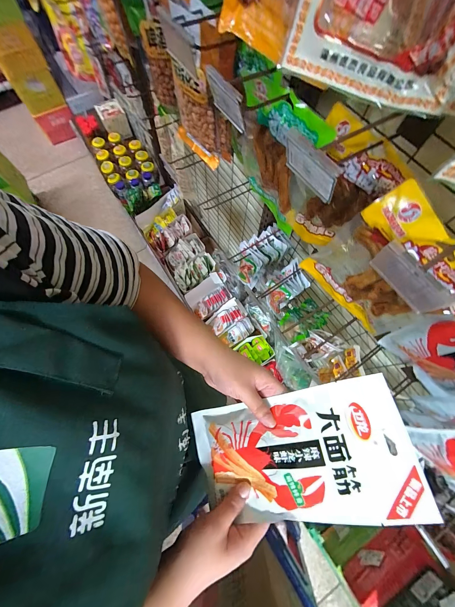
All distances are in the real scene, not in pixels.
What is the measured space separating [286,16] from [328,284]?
335 mm

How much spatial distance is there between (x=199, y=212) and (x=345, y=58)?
118.2 cm

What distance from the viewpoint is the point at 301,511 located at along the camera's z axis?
0.25 meters

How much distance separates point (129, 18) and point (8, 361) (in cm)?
62.8

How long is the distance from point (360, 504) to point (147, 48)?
77.8cm

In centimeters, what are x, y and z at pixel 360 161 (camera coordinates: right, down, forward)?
(17.4, -18.5, 31.9)

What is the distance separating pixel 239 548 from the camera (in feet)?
0.84

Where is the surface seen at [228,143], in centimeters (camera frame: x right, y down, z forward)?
(0.1, -35.1, 54.0)

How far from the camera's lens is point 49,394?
0.538 ft

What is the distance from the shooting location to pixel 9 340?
153 mm

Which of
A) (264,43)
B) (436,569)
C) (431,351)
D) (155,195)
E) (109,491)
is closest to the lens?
(109,491)

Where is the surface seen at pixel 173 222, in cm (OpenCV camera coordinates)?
(-26.2, -39.6, 120.2)

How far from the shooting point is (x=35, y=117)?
4.652 feet

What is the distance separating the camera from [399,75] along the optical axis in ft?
0.65

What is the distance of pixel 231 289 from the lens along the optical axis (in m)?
1.12

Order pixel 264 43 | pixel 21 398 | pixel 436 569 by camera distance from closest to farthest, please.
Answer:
pixel 21 398
pixel 264 43
pixel 436 569

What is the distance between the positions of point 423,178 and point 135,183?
128.8cm

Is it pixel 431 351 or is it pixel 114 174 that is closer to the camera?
pixel 431 351

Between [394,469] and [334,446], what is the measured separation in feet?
0.18

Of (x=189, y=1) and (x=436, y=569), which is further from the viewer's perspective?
(x=436, y=569)

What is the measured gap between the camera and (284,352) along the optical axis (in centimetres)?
98.3

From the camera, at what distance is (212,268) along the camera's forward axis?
115.9 cm

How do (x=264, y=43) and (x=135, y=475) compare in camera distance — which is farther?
(x=264, y=43)
